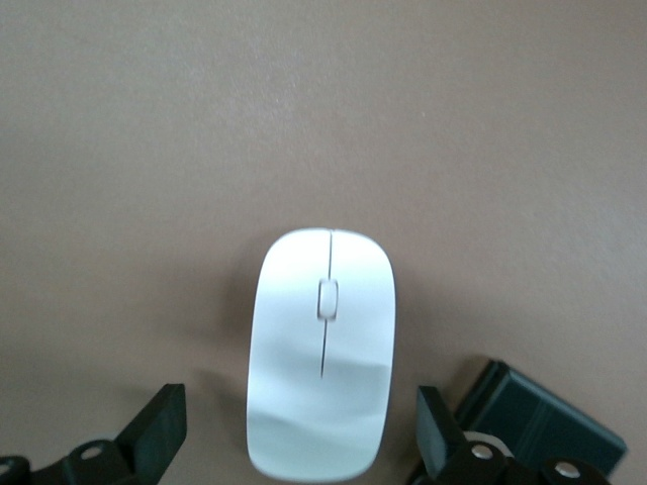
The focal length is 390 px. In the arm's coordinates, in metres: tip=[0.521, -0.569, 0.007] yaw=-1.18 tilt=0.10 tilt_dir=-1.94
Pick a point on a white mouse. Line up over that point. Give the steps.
White mouse: at (322, 355)
Going straight down, the gripper lands at: (302, 394)
Offset right in the image ≈ 0.008 m
Offset up in the image ≈ 0.022 m
Image right, in the arm's axes = (cos(yaw), sin(yaw)) = (cos(-1.18), sin(-1.18)) = (0.381, -0.925)
Image up, in the arm's axes = (-sin(yaw), cos(yaw)) = (0.925, 0.381)
Move = offset right × image right + offset up × image up = 0.008 × (0.381, -0.925) + 0.022 × (0.925, 0.381) = (0.023, 0.001) m
Goal = tip + move = (0.521, -0.569) + (0.023, 0.001) = (0.544, -0.568) m
Length of the move = √(0.023² + 0.001²) = 0.023 m
Already lined up (within 0.02 m)? 0.023 ≥ 0.02, so no
